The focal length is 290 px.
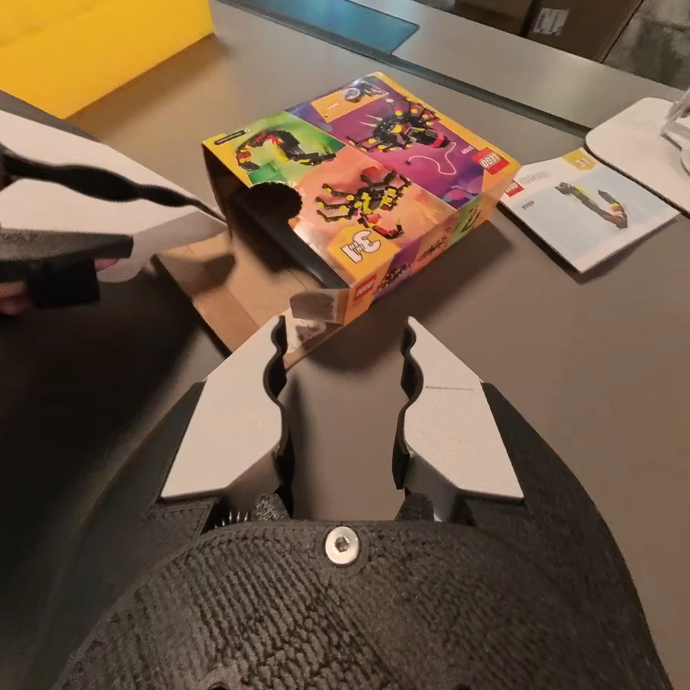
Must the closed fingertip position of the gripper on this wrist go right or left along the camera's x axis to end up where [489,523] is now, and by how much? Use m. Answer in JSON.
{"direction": "right", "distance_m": 0.029}

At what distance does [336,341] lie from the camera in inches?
7.13

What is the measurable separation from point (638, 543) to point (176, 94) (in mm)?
475

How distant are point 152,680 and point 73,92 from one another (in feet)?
1.266

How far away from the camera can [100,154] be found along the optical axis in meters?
0.140

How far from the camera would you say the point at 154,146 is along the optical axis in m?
0.243

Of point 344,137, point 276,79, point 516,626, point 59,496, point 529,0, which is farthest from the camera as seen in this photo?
point 529,0

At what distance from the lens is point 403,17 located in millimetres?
378

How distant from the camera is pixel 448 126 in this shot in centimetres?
20.4

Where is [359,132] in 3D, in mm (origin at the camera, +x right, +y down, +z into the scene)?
(10, -142, 194)

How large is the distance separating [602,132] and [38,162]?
444 mm

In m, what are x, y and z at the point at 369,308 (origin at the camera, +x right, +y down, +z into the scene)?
(0.016, -0.024, 0.192)

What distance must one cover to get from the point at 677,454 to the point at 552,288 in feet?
0.392

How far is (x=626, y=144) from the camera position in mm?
284

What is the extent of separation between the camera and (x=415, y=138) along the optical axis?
0.195 meters

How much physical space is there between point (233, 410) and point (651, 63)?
347.7cm

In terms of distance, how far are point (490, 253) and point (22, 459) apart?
0.308 meters

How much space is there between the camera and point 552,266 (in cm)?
21.8

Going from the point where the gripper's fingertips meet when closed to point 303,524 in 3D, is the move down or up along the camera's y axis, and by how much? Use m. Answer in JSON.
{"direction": "down", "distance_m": 0.047}

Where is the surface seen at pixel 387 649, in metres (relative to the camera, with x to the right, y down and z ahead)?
(0.006, 0.042, 0.040)

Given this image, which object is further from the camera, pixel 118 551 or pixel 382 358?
pixel 382 358

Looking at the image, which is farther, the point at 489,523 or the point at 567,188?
the point at 567,188

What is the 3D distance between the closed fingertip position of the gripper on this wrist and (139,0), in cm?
35.0

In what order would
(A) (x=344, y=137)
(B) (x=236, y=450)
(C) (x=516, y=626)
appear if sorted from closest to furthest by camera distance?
(C) (x=516, y=626) < (B) (x=236, y=450) < (A) (x=344, y=137)

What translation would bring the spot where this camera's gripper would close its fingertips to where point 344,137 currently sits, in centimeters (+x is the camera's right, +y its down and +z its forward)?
(0.0, -12.3, 3.7)

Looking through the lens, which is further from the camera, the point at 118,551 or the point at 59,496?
the point at 59,496

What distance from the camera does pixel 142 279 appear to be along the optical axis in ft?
0.624
